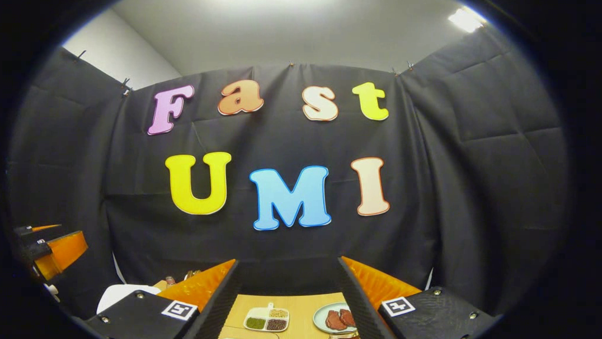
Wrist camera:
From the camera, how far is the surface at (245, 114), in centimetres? Somewhere near 87.0 cm.
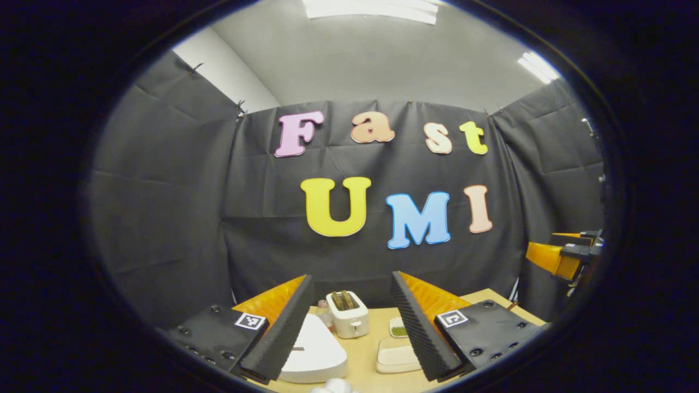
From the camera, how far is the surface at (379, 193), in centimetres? Somewhere near 72.6 cm.
